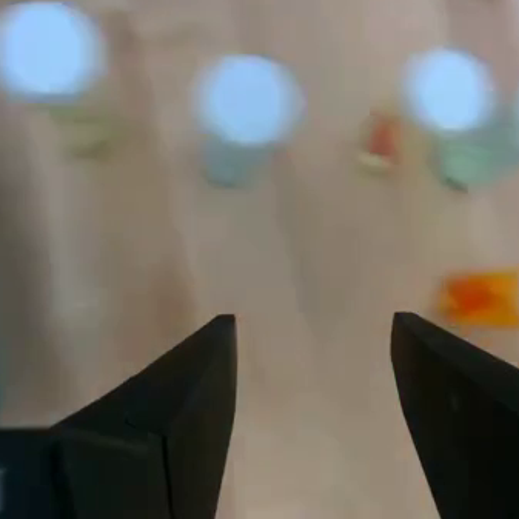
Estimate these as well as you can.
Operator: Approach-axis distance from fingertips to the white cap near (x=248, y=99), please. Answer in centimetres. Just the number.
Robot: 5.2
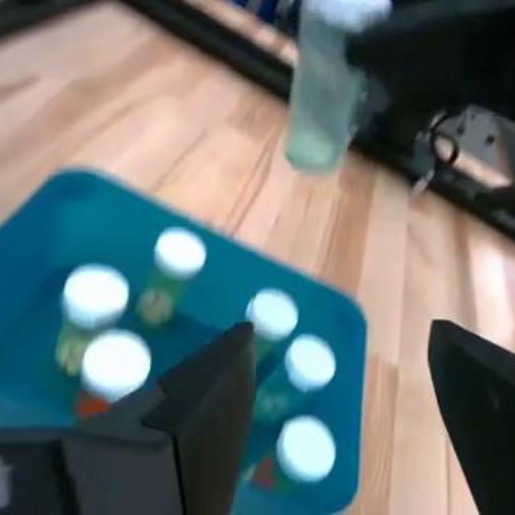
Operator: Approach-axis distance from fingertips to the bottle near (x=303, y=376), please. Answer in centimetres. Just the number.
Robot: 10.4
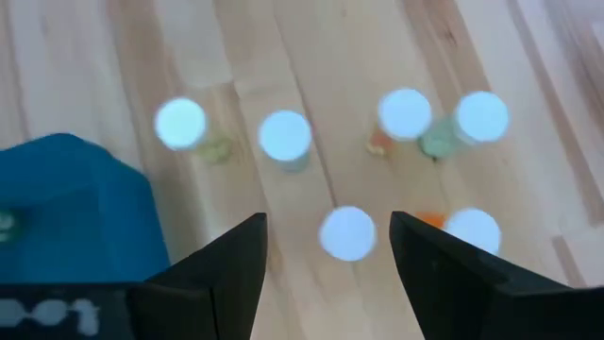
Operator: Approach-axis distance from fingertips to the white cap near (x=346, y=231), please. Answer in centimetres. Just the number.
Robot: 3.6
